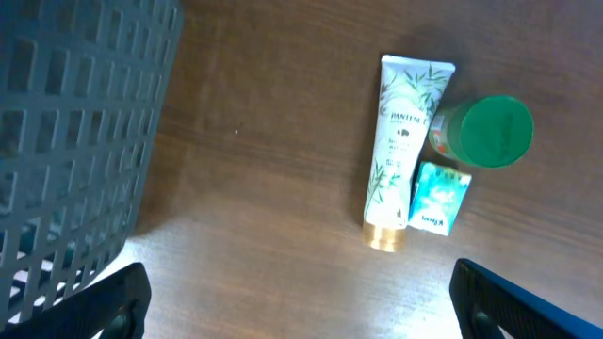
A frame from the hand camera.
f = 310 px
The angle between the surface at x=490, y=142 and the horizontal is 1°.
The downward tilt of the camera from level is 81°.
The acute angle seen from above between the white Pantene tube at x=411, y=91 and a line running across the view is 79°.
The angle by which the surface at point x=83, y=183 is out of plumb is 7°.
